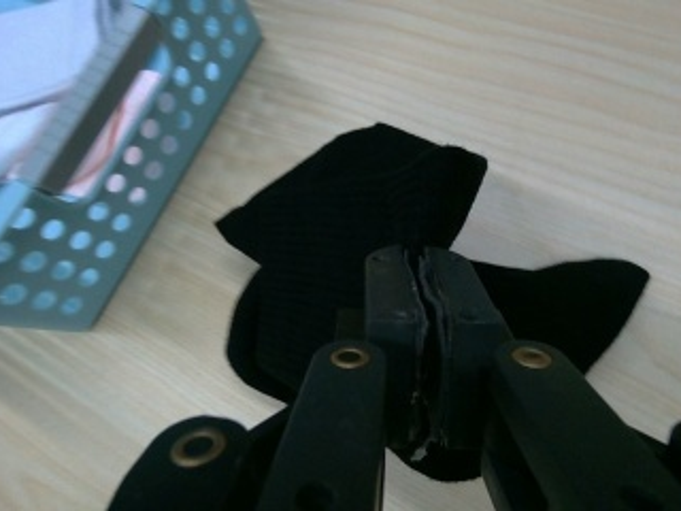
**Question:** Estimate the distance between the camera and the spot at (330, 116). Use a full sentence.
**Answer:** The image puts the spot at (330, 116) at a depth of 24.5 centimetres.

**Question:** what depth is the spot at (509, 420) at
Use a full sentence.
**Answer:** By my estimate, the spot at (509, 420) is 6.3 centimetres from the camera.

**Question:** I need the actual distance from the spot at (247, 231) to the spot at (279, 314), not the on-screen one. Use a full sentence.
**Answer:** The vector from the spot at (247, 231) to the spot at (279, 314) has a length of 4.5 centimetres.

